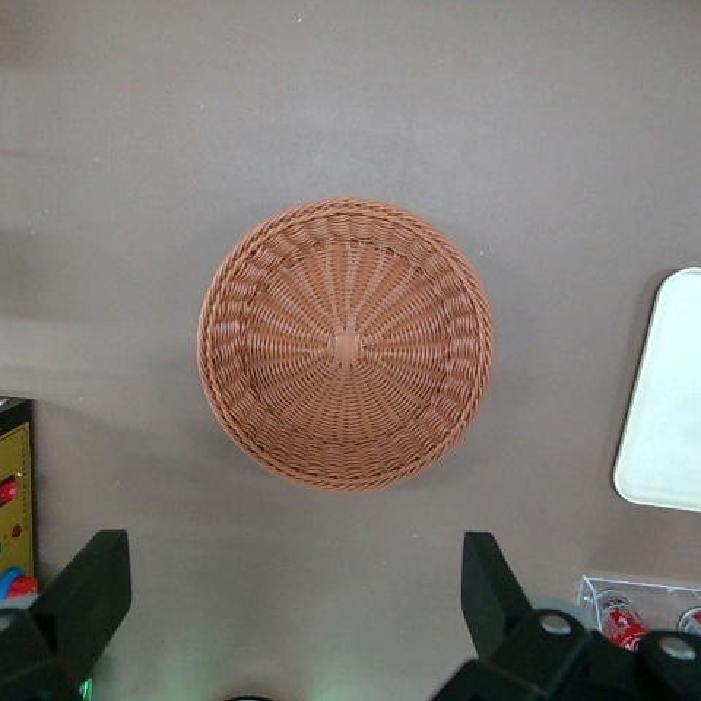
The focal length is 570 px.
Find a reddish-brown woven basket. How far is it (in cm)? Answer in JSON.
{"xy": [346, 327], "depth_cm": 59.8}
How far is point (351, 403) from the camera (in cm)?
61.2
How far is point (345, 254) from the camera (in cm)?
58.5
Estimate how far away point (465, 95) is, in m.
0.56
